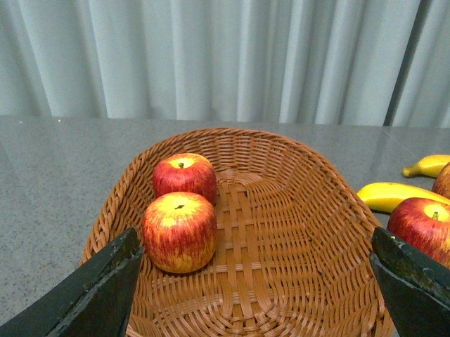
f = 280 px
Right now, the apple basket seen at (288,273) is 0.180 metres from the gripper tips.
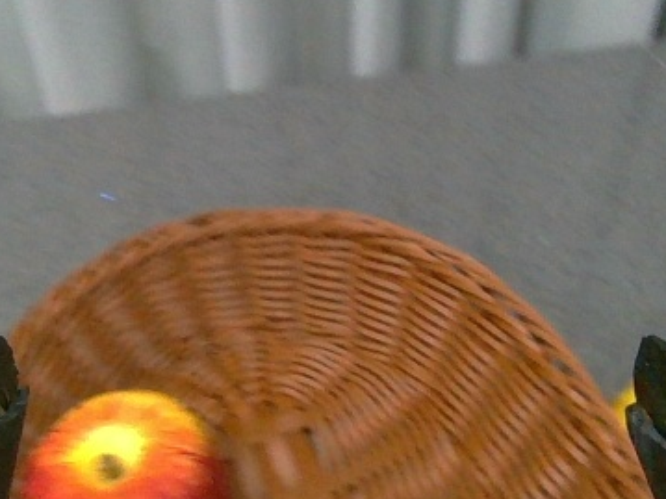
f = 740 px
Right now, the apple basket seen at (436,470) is 0.235 metres from the gripper tips.
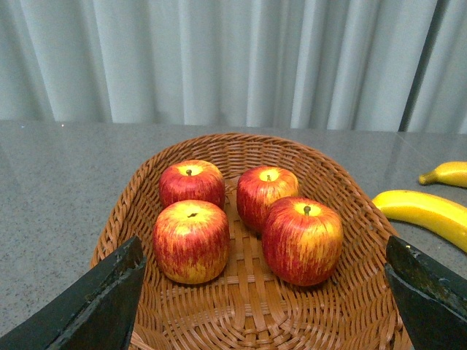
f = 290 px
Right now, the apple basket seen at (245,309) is 0.160 metres from the gripper tips.
